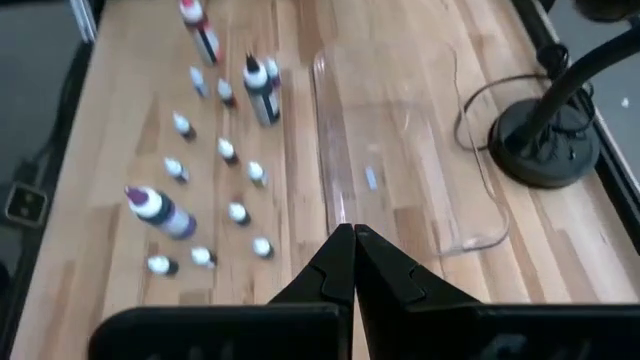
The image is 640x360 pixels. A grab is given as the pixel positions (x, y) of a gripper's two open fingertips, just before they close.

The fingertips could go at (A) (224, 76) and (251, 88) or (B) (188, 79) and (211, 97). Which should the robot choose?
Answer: B

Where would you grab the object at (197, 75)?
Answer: [[189, 97], [212, 78]]

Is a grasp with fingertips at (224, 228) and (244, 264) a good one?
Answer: No

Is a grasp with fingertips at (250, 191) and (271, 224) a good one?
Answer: No

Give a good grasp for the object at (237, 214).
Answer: [[230, 228], [254, 207]]

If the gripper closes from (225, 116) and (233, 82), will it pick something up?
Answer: Yes

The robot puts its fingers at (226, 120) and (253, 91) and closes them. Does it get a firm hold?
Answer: No

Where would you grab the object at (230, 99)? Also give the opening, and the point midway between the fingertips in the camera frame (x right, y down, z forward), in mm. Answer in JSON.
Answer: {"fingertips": [[215, 114], [239, 85]], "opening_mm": 61, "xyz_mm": [-143, -118, 474]}

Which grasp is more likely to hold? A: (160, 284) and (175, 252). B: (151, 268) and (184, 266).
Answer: B

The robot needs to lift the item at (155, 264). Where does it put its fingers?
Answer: [[149, 270], [187, 266]]

